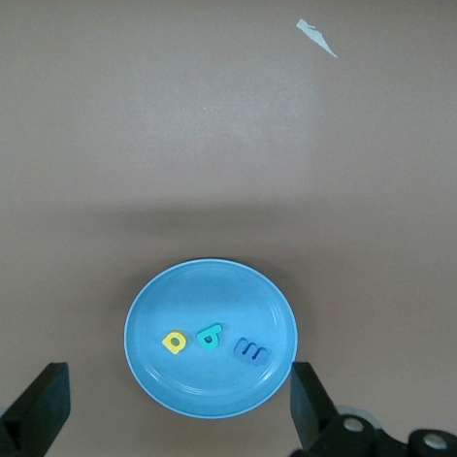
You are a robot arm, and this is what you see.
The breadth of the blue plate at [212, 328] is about 20 cm.
